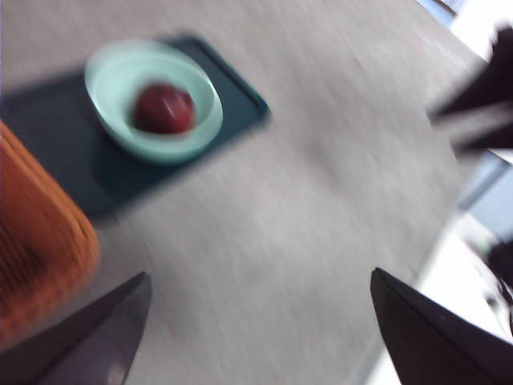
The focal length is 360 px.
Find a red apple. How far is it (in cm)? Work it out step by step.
Pixel: (164, 108)
Edges: (135, 108), (193, 108)
Apparent span = 193 - 135 = 58 px
Physical span ≈ 5.6 cm
Distance = focal length × physical span / apparent span = 360 × 5.6 / 58 = 34.8 cm
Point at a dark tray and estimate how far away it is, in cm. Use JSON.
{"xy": [50, 115], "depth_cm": 36.6}
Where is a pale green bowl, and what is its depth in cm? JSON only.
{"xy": [123, 67], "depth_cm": 38.0}
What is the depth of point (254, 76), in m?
0.511
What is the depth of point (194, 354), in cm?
30.4
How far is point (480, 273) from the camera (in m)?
0.471
